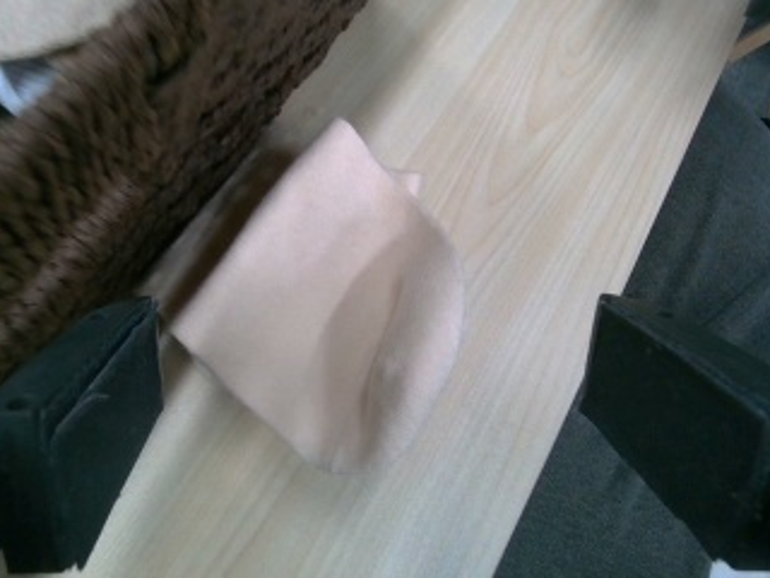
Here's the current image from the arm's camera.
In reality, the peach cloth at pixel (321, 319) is 3 in wide.
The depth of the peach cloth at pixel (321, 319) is 6 in.
